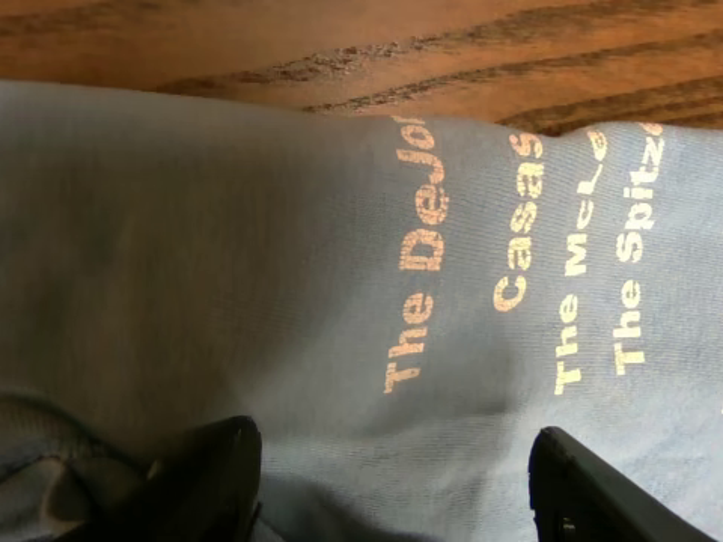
The spot at (128, 330) from the spot at (217, 70), distance (cm)?
Answer:
Approximately 5.0 centimeters.
please estimate depth for the spot at (506, 322)
I need it in cm.
Answer:
Approximately 9.7 centimeters.
How far from the camera would you say the spot at (484, 210) is (cm)?
Answer:
Approximately 8.6 centimeters.
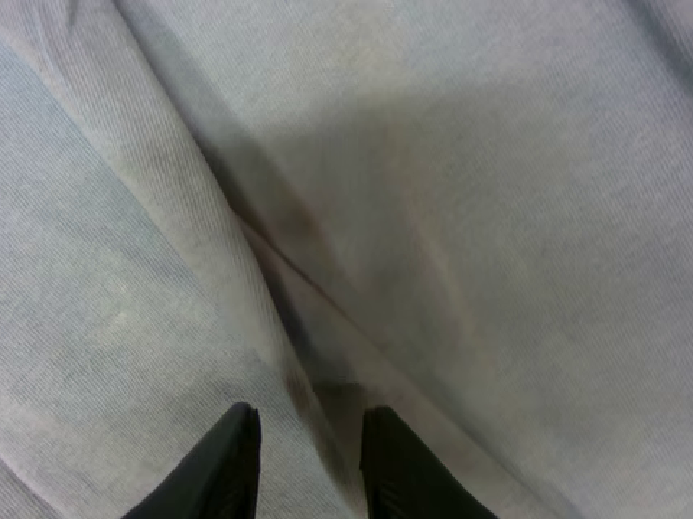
The spot at (247, 483) from the spot at (97, 302), distance (cm)?
Answer:
Approximately 5.6 centimeters.
please estimate depth for the spot at (186, 203)
I need it in cm.
Answer:
Approximately 9.9 centimeters.
How far from the camera would you say the spot at (247, 483) is (cm)?
Answer:
Approximately 9.3 centimeters.
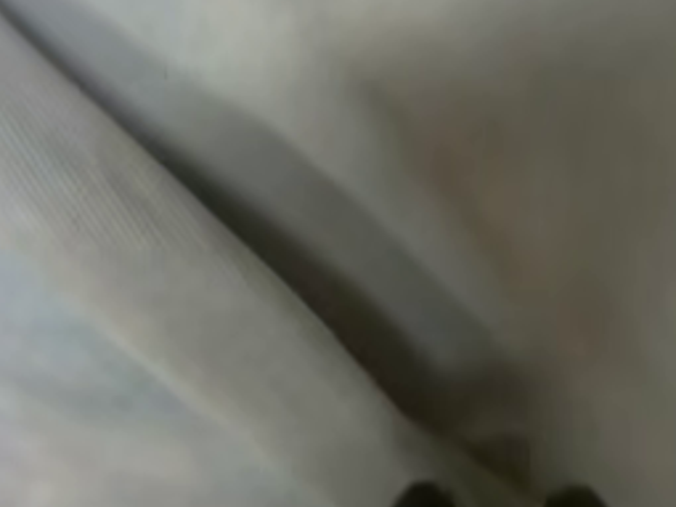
The spot at (592, 298) from the spot at (446, 479), distance (cm)?
Answer:
Approximately 3.2 centimeters.
please estimate depth for the spot at (592, 298)
I need it in cm.
Answer:
Approximately 11.7 centimeters.
How far from the camera would you say the spot at (661, 176) is (cm)?
Answer:
Approximately 11.1 centimeters.
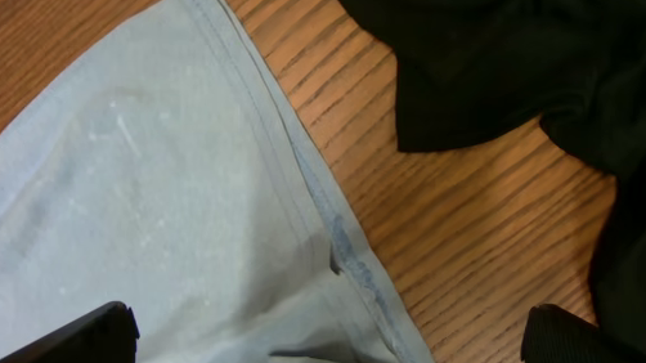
The spot at (386, 162) from the spot at (407, 41), distance (cm)?
Answer:
Approximately 5.7 centimeters.
please estimate depth for the spot at (376, 65)
I need it in cm.
Answer:
Approximately 20.1 centimeters.
How far from the camera would you say the spot at (407, 41) is (cm)?
Answer:
Approximately 18.9 centimeters.
